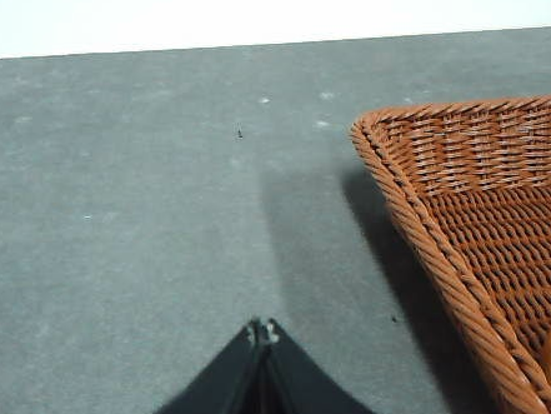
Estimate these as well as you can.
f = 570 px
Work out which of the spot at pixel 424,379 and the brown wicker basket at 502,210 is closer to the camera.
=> The spot at pixel 424,379
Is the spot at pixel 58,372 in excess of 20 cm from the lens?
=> Yep
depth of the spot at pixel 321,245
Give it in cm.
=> About 35.8 cm
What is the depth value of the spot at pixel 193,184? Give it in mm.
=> About 428 mm
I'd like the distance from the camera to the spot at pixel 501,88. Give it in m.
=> About 0.588 m
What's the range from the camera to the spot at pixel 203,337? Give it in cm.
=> About 29.0 cm
